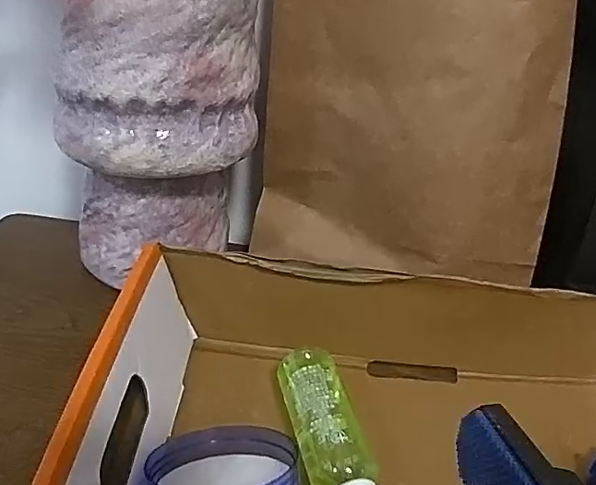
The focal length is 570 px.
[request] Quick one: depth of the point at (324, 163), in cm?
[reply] 37.3
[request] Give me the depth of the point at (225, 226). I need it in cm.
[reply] 38.8
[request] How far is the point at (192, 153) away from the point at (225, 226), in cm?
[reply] 8.8
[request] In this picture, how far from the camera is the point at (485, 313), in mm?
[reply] 316
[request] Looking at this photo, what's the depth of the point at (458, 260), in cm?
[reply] 36.8
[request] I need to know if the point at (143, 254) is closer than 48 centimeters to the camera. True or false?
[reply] true
